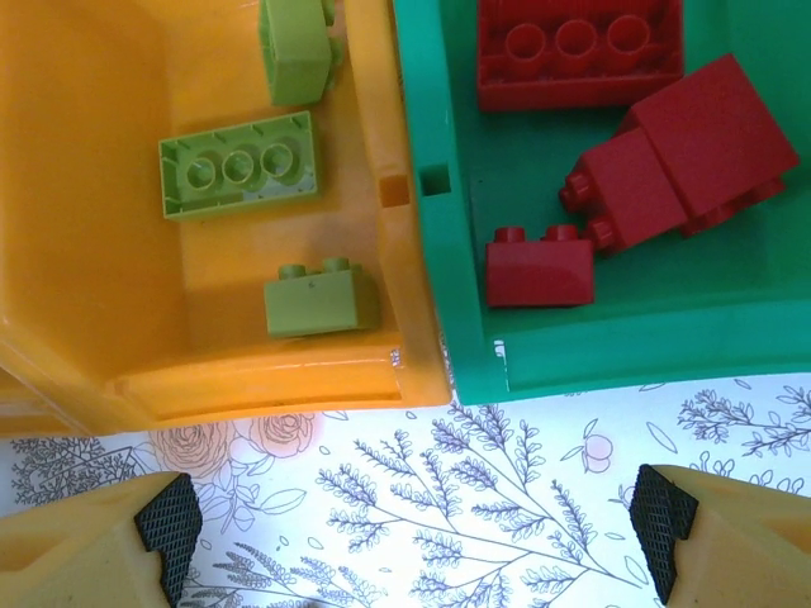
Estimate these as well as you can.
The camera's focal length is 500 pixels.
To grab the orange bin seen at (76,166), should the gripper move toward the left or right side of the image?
left
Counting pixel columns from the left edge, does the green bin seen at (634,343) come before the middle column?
no
